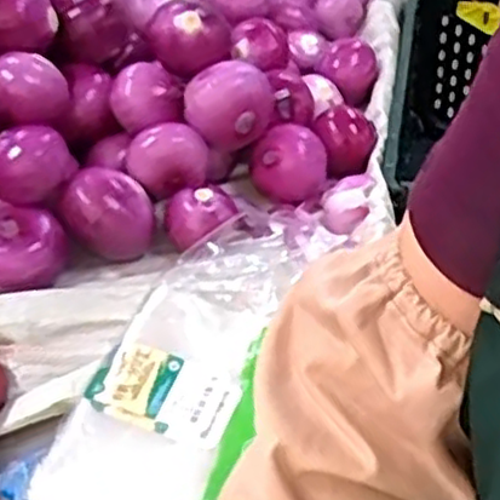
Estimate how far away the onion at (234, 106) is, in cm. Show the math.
Opposite edges: (228, 60), (228, 151)
True size ≈ 9.1 cm
Size in pixels = 151 − 60 = 91 px
Focal length ≈ 830 px
Distance from the camera = focal length × true size ÷ size in pixels = 830 × 9.1 ÷ 91 = 83.0 cm
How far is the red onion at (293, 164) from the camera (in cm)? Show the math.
Opposite edges: (288, 123), (288, 203)
True size ≈ 8.3 cm
Size in pixels = 203 − 123 = 80 px
Distance from the camera = focal length × true size ÷ size in pixels = 830 × 8.3 ÷ 80 = 86.1 cm
